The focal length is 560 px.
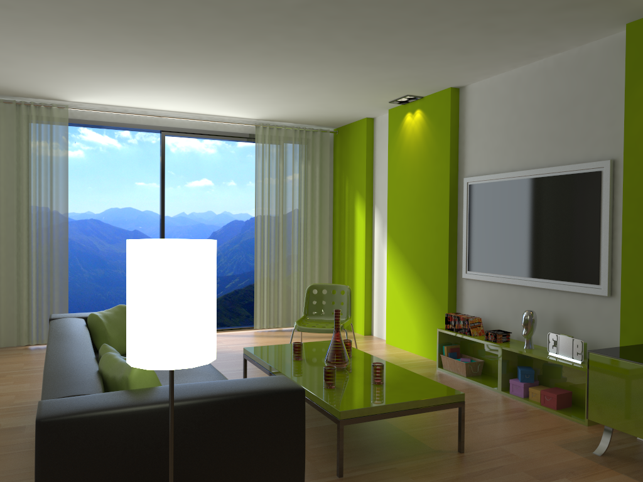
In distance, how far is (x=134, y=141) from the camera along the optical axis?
12323 mm

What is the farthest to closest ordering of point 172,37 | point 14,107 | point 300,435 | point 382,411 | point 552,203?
point 14,107, point 552,203, point 172,37, point 382,411, point 300,435

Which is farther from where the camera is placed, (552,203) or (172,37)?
(552,203)

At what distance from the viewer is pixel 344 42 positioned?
4021 mm

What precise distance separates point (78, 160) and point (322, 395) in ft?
34.1

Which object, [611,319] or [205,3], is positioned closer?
[205,3]

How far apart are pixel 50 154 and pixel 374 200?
12.0ft

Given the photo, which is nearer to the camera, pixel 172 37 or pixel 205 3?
pixel 205 3

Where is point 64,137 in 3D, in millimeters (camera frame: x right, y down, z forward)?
(-2768, -1112, 5994)

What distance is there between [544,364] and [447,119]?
2.39 meters

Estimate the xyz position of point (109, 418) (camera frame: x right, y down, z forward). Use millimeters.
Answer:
(-759, 635, 1993)

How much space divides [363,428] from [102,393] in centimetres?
190

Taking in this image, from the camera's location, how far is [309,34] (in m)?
3.87

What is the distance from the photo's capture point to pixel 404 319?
5962 mm

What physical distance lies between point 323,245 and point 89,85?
133 inches

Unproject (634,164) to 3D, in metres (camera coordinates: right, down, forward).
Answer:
(2.00, -0.49, 3.56)

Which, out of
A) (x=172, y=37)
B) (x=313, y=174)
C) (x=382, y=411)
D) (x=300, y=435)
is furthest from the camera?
(x=313, y=174)

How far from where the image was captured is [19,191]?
586 centimetres

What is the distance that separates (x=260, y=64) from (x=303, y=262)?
3.14 m

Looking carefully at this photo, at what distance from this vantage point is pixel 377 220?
6.67 m

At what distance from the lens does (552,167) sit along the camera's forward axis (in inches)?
167

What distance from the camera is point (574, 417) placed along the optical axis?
3791 mm

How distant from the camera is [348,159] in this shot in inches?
280
